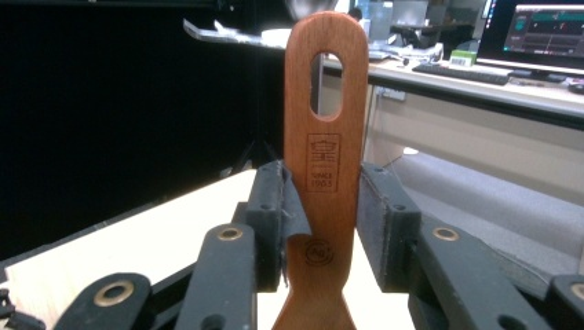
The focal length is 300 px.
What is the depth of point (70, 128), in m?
1.046
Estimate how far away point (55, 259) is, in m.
0.515
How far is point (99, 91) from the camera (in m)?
1.067
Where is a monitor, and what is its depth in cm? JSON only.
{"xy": [532, 40], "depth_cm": 150.9}
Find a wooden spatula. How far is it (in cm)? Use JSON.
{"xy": [322, 140], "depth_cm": 9.2}
